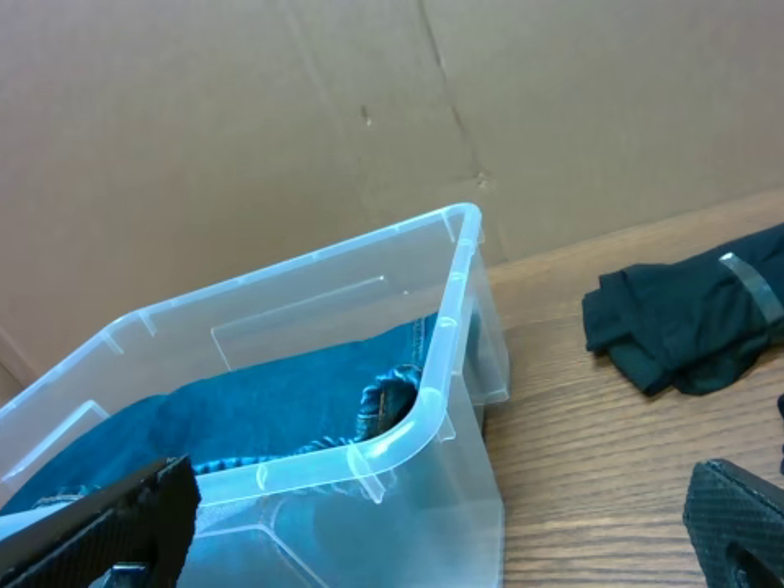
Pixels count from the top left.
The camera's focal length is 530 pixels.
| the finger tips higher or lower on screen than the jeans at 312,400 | Lower |
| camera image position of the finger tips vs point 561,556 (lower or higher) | Higher |
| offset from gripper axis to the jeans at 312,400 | Left 9.8 centimeters and down 16.8 centimeters |
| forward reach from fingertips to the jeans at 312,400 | 25.4 centimeters |
